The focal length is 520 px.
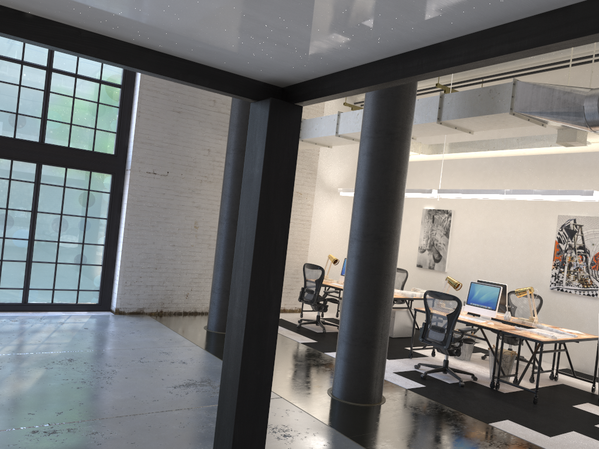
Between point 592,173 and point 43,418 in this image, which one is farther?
point 592,173

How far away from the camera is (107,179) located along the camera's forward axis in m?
8.26

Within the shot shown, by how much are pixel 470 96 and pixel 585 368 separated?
483cm

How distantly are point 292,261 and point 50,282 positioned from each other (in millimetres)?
4253

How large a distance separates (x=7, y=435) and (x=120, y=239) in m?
4.83

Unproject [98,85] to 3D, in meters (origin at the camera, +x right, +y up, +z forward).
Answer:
(-3.13, 2.30, 8.08)

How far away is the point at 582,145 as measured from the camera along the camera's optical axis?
5747mm

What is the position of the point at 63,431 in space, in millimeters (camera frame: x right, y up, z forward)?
(-1744, -1473, 3833)

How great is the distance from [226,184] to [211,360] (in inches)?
108

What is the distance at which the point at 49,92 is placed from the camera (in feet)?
25.2

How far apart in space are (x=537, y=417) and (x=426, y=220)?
5413mm

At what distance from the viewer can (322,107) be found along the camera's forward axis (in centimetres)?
1017

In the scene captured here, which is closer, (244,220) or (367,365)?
(244,220)

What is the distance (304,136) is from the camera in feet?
25.4

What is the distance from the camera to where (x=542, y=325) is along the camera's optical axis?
6.69 m

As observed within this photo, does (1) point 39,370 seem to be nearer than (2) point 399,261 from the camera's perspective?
Yes

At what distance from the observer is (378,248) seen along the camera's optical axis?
5.17 m

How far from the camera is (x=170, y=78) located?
76.5 inches

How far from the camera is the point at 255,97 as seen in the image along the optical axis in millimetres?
2151

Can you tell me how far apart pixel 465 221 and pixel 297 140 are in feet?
26.6

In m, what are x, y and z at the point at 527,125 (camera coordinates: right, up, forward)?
(2.37, 1.11, 5.38)

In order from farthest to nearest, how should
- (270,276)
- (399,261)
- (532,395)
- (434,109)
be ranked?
(399,261), (532,395), (434,109), (270,276)

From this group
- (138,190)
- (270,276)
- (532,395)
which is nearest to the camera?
(270,276)
